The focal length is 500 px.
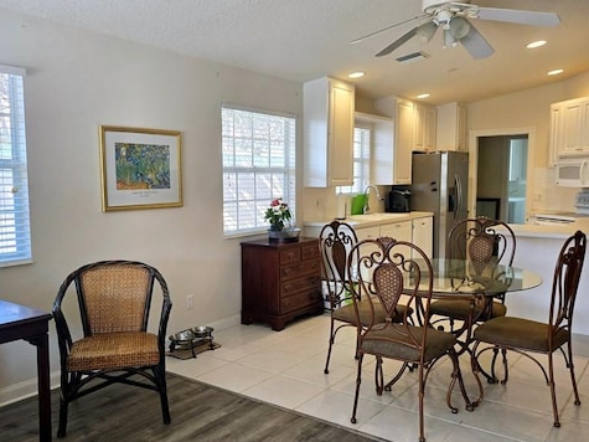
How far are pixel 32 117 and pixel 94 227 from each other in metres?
0.82

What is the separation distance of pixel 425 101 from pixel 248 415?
18.1ft

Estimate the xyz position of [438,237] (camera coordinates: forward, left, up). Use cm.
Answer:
(710, -203, -24)

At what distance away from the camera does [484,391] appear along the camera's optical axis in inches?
125

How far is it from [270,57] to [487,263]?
8.12 feet

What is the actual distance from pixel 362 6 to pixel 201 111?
1564 mm

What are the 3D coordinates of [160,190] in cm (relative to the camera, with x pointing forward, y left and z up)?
(387, 105, 24)

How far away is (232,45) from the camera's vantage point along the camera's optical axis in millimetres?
3958

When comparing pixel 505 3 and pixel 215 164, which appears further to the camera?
pixel 215 164

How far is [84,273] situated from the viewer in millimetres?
3013

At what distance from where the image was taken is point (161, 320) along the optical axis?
2.72 meters

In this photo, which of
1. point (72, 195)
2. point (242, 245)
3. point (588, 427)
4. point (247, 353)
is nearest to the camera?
point (588, 427)

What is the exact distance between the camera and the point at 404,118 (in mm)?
6692

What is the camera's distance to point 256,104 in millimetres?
4765

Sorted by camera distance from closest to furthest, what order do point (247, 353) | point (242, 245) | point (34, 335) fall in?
point (34, 335) → point (247, 353) → point (242, 245)

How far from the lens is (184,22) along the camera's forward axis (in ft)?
11.2

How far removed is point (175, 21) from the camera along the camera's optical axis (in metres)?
3.37

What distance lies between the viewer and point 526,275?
3.25 metres

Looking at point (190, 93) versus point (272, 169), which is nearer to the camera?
point (190, 93)

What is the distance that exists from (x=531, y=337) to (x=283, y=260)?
2222 mm

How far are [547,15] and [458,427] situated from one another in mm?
2262

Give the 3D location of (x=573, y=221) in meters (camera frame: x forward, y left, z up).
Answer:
(5.28, -2.91, -0.01)

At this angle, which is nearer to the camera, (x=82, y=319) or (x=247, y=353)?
(x=82, y=319)
